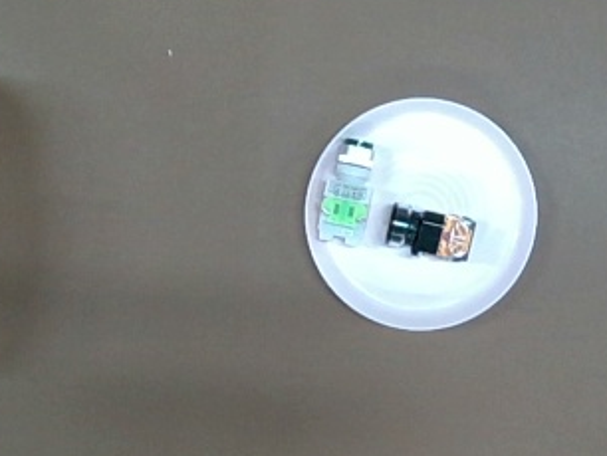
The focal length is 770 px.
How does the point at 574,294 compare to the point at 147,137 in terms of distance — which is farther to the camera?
the point at 147,137

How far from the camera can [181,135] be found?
651mm

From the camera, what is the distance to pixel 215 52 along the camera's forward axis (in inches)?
25.40

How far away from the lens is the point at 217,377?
65.2 centimetres

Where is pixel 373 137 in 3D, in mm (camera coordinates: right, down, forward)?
(57, -71, 621)

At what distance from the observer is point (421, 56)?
62.3cm

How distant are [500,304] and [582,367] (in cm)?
8.5

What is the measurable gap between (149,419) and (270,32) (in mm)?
340

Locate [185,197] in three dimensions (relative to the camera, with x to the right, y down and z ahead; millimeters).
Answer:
(-97, -24, 652)

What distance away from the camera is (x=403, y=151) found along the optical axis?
0.621 m

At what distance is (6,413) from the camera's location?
678 millimetres

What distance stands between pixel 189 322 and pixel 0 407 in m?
0.187

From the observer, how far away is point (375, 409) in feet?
2.083

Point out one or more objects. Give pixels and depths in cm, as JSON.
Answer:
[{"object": "plate", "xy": [461, 169], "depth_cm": 61.5}, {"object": "orange switch", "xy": [433, 234], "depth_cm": 60.1}]

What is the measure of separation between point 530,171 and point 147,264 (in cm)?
32.6

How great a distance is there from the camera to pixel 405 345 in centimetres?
63.0

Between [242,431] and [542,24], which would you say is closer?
[542,24]
